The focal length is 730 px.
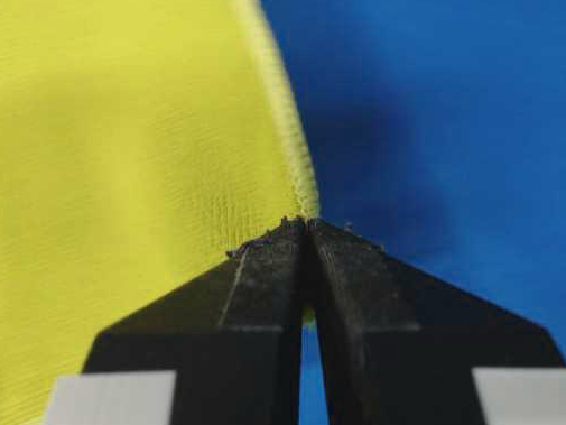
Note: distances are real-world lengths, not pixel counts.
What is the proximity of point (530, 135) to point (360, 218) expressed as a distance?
65 mm

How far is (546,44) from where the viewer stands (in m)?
0.251

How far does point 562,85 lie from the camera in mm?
249

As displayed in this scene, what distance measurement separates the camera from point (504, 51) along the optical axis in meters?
0.249

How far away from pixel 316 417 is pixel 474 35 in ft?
0.454

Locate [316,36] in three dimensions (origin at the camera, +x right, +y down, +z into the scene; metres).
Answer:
(0.011, -0.060, 0.246)

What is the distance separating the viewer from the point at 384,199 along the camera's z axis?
0.784 ft

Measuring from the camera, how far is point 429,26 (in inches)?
9.81

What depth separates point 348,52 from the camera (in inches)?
9.69

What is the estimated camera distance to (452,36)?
0.818 feet

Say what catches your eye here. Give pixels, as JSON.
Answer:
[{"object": "towel", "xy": [101, 132]}]

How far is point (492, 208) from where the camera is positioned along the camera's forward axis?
24.1cm

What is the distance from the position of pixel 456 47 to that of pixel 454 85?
0.045ft

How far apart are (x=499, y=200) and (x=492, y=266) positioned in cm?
2.2

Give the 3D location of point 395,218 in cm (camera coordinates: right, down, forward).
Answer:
(3.7, 0.2, 23.8)
